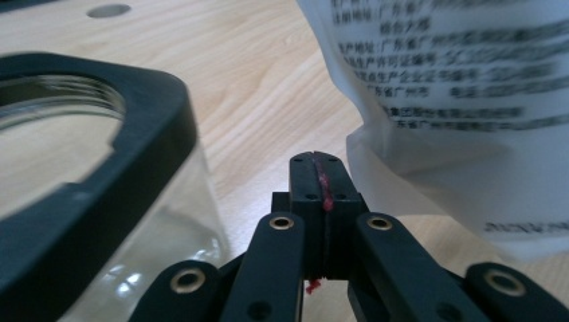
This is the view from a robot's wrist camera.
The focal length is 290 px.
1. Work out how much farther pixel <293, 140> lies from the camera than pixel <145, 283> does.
6.3 cm
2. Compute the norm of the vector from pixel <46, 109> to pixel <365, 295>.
10.9 cm
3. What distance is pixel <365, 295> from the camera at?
6.9 cm
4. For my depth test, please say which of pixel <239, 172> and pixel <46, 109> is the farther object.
Pixel <239, 172>
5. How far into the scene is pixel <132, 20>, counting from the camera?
33.2 cm
